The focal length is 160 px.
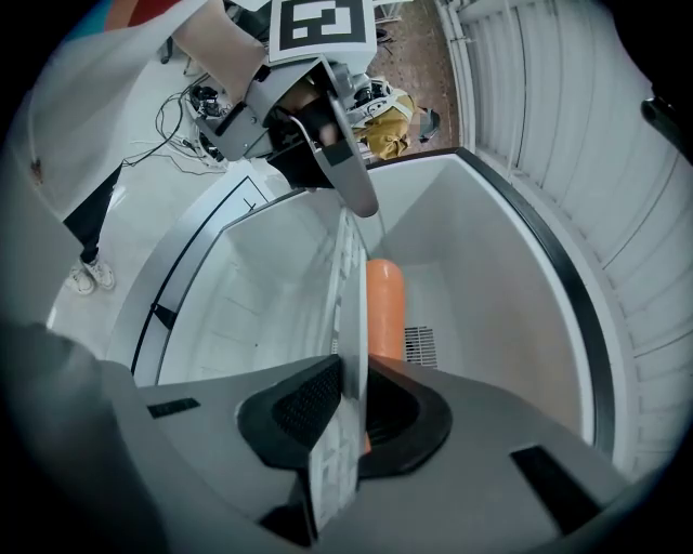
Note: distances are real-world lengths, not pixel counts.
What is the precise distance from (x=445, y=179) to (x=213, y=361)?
467 millimetres

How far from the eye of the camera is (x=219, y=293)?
263mm

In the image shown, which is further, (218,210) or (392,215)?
(218,210)

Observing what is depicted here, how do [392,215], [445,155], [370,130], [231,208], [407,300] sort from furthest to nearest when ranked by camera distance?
1. [370,130]
2. [231,208]
3. [407,300]
4. [392,215]
5. [445,155]

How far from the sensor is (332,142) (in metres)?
0.106

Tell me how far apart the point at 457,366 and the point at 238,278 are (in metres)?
0.421

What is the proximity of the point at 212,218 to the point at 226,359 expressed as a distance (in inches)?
12.35

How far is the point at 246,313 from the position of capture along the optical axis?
1.011 ft

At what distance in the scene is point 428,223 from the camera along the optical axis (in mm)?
227

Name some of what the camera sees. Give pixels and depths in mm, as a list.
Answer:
- vent (419, 345): 237 mm

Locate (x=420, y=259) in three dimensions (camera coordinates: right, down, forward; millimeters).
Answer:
(137, -31, 294)

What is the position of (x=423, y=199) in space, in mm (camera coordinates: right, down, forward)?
(103, -103, 199)

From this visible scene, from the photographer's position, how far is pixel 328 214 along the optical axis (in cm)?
22.9

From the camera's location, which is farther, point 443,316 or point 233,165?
point 233,165

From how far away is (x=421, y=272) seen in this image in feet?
0.973

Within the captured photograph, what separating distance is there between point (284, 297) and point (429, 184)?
13.67 inches

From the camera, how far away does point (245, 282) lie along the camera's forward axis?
1.030ft

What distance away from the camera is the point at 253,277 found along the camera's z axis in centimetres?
33.0
